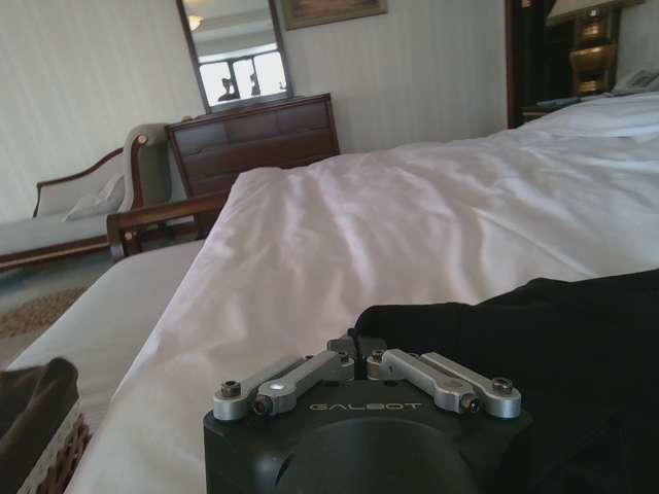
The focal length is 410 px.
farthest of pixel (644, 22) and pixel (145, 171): Pixel (145, 171)
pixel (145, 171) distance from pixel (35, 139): 3.8 feet
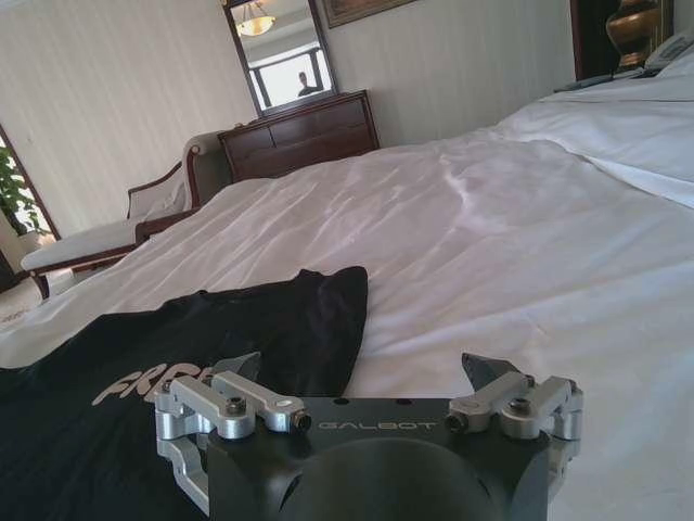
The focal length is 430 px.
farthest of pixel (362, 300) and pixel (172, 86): Pixel (172, 86)
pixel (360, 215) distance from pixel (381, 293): 1.1 feet
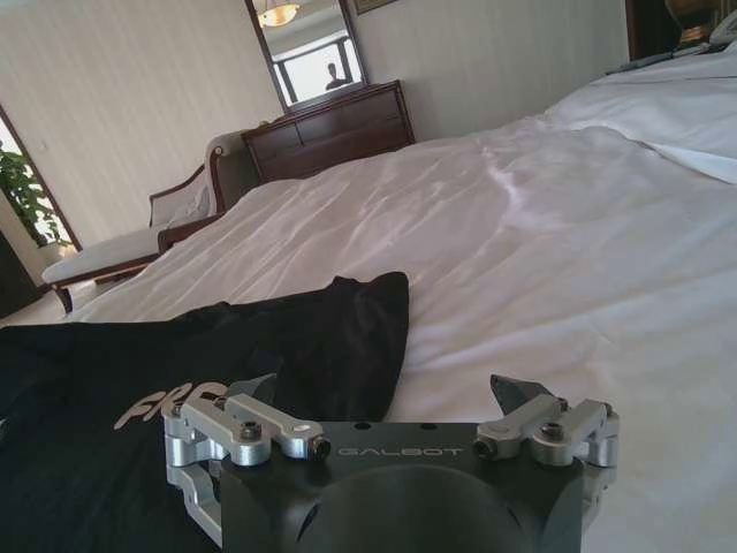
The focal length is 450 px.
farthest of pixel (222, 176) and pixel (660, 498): Pixel (222, 176)
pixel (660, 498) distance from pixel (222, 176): 10.6 feet
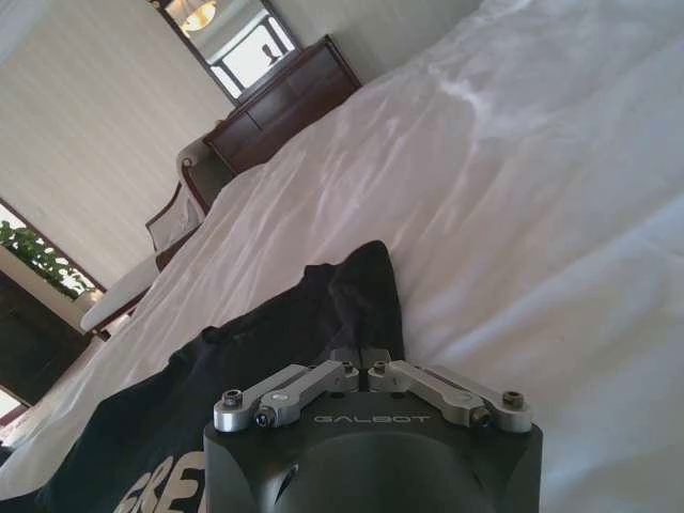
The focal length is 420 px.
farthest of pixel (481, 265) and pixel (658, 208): Pixel (481, 265)
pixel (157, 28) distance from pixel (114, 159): 3.8 feet
